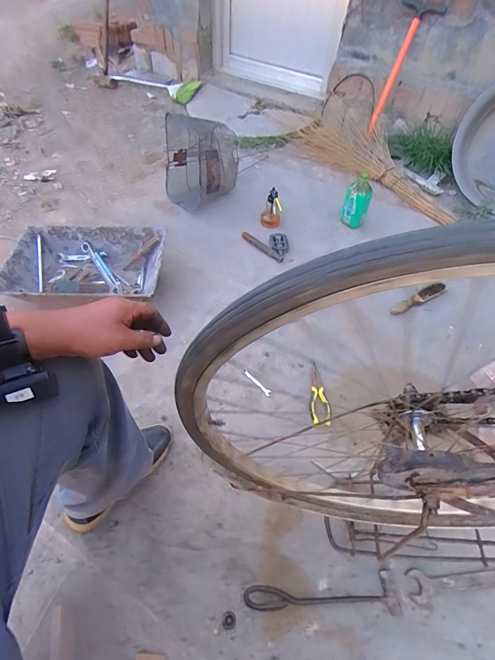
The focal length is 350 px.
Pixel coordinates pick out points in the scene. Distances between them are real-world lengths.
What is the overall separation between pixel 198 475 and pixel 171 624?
0.898 ft

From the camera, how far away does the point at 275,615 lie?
0.664 m

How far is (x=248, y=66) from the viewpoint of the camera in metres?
1.837

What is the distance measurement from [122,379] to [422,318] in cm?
93.9

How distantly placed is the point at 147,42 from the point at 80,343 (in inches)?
82.62

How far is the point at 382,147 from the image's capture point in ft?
5.055

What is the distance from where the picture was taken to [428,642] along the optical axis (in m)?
0.650

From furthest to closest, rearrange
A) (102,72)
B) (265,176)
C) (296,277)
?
(102,72) → (265,176) → (296,277)

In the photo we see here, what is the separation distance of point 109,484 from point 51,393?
33.3cm

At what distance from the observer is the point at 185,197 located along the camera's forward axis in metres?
1.425

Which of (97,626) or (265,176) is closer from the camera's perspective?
(97,626)

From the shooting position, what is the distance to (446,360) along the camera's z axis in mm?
1046

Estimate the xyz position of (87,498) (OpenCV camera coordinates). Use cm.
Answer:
(-29.9, 31.4, 65.3)

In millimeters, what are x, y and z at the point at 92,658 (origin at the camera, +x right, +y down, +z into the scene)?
(-264, 559, 596)

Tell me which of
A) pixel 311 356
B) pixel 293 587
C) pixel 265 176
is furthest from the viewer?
pixel 265 176

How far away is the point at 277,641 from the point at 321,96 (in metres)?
2.076

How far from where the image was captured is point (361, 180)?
4.070 feet

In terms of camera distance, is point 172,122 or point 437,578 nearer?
point 437,578

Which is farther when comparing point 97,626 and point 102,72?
point 102,72

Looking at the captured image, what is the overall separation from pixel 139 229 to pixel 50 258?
0.336 m

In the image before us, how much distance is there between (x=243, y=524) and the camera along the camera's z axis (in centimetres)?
77.0

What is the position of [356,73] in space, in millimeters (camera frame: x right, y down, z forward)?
(479, -1131, 1542)

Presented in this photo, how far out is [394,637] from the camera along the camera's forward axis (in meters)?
0.650
